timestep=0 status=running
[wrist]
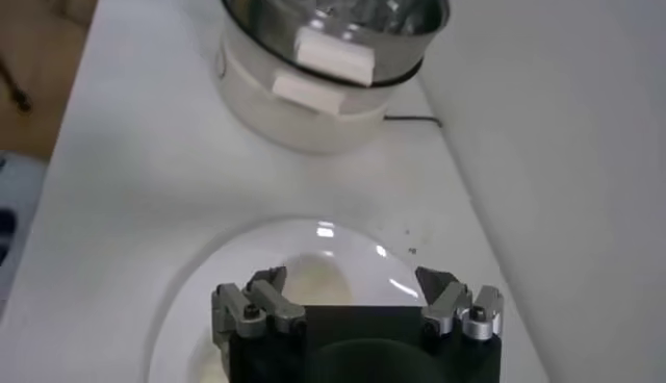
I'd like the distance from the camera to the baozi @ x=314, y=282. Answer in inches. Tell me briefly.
Approximately 15.7 in.

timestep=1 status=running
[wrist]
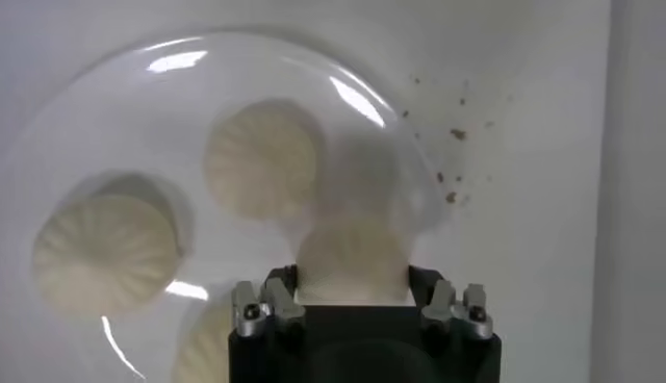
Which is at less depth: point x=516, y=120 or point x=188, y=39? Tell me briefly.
Point x=188, y=39 is the nearer one.

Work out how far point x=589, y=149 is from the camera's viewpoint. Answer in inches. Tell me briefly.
12.8 in, roughly.

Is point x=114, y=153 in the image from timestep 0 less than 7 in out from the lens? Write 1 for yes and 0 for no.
0

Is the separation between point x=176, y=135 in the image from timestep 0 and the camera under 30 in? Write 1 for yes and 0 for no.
1

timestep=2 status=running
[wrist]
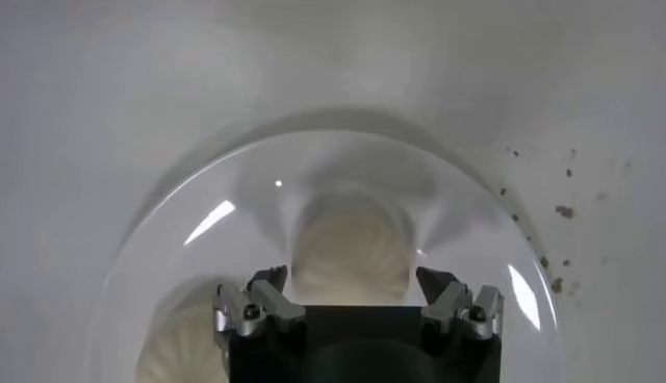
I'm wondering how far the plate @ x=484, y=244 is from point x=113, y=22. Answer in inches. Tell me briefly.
My estimate is 12.4 in.

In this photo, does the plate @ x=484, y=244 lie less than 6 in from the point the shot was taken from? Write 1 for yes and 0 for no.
0

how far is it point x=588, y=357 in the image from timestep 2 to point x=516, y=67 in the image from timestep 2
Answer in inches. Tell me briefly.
I get 9.0 in.

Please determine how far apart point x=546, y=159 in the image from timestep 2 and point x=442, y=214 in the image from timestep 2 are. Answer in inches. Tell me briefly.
approx 3.8 in

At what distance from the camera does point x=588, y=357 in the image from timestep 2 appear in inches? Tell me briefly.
It's about 10.2 in away.

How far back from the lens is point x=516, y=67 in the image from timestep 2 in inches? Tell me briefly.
The camera is 10.3 in from point x=516, y=67 in the image from timestep 2.

